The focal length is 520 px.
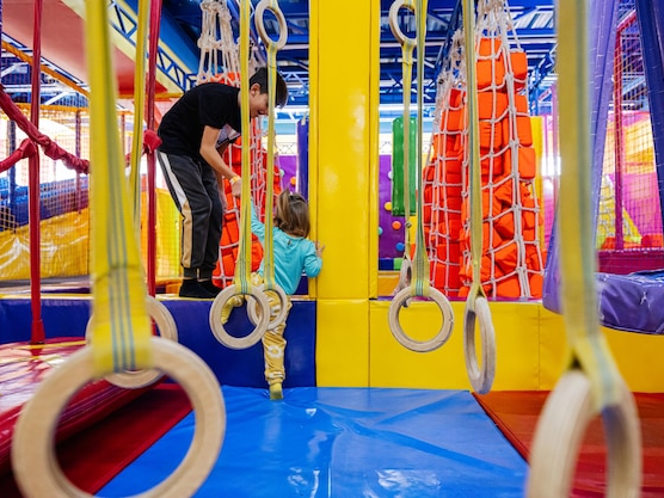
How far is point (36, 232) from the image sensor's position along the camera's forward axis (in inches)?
67.3

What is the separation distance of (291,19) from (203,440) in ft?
21.9

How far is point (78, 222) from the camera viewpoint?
16.2 ft

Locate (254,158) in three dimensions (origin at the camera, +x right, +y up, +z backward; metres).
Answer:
(-0.46, 0.55, -3.13)

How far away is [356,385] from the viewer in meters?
2.19

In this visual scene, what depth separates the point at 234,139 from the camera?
112 inches

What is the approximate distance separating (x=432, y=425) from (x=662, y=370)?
42.1 inches

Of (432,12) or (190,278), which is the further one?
(432,12)

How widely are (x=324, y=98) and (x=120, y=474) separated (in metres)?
1.65

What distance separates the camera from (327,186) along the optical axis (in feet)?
7.44

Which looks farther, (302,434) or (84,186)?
(84,186)

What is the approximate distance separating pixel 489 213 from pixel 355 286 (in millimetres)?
955

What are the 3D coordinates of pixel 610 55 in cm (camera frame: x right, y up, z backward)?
(85, 59, -158)

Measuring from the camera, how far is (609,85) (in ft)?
5.14

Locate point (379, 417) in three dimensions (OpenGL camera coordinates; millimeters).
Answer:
(162, -578, -1782)

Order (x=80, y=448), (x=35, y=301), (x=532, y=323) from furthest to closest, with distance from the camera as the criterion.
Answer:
(x=532, y=323), (x=35, y=301), (x=80, y=448)

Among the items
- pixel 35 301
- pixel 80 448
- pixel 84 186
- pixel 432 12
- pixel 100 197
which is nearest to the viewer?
pixel 100 197

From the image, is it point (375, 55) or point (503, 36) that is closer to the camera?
point (375, 55)

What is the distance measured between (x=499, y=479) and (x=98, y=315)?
118 cm

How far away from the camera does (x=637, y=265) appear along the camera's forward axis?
2910 millimetres

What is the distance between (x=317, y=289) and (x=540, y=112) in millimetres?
7725

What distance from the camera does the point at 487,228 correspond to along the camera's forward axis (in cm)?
276

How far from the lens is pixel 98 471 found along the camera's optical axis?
1.31 meters
